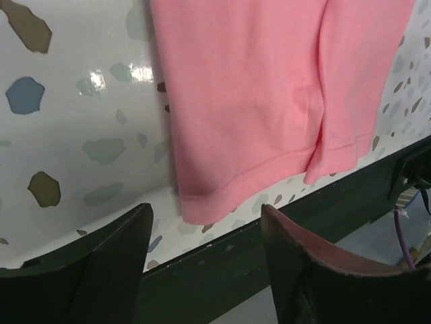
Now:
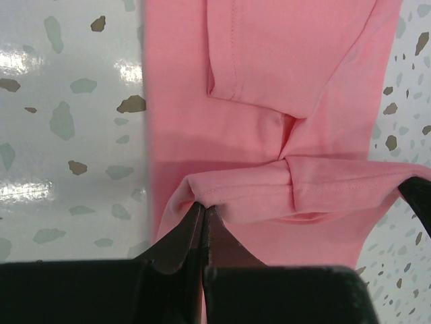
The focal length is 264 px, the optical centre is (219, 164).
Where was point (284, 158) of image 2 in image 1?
out of view
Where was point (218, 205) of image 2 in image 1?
moved
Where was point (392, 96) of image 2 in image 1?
out of view
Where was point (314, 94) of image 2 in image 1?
out of view
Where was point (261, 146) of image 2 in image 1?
out of view
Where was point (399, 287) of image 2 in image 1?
out of view
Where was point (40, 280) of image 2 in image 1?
on the gripper
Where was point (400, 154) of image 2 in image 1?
out of view
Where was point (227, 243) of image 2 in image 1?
on the gripper
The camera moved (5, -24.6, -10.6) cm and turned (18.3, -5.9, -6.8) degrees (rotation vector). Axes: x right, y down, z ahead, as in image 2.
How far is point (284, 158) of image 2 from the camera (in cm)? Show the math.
In image 1: out of view, so can't triangulate
Estimated depth ≈ 21.5 cm
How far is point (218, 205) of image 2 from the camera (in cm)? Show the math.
In image 1: it moved, so can't triangulate
Estimated depth ≈ 14.6 cm
